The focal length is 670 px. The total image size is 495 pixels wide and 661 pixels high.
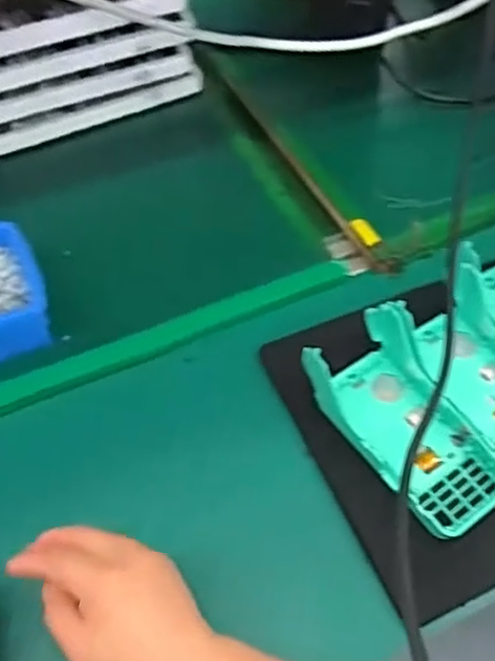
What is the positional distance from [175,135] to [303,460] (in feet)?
1.238

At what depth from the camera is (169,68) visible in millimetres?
697

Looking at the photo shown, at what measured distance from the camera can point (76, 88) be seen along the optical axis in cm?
68.4

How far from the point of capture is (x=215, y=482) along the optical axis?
1.659ft

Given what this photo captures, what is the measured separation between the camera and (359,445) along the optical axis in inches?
19.16

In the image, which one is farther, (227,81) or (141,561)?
(227,81)

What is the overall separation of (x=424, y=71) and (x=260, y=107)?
0.226 m

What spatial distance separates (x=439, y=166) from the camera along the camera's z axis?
2.245 feet

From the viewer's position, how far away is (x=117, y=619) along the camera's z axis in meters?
0.364

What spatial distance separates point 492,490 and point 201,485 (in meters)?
0.220

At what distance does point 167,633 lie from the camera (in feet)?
1.203

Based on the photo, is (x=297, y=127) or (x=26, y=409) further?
(x=297, y=127)

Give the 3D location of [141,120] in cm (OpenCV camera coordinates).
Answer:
(-10.5, -21.0, 71.9)

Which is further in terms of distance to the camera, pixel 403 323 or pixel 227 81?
pixel 227 81

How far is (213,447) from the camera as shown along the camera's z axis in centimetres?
51.7

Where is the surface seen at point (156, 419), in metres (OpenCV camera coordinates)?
(-0.069, 0.071, 0.525)

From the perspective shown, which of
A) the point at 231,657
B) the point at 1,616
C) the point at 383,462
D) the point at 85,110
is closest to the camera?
the point at 231,657

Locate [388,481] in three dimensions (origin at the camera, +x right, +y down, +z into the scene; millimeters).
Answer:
(106, 113, 481)

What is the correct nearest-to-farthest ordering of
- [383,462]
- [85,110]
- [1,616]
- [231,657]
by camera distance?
[231,657], [1,616], [383,462], [85,110]

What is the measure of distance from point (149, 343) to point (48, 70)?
0.288 metres

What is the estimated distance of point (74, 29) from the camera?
0.629 metres

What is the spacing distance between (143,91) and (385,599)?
0.534m

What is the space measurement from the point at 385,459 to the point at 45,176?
440mm
